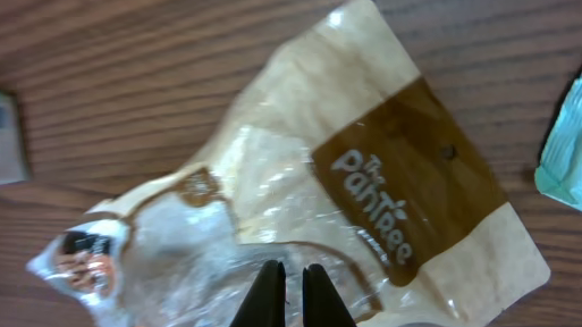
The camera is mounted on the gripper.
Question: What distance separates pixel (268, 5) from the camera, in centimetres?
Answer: About 16.7 centimetres.

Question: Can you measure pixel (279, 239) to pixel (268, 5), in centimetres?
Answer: About 10.6 centimetres.

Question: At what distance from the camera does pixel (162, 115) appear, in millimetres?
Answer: About 197 millimetres.

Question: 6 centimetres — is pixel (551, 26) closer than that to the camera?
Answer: No.

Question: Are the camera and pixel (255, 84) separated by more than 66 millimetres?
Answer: Yes.

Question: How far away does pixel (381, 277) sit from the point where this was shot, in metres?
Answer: About 0.156 metres.

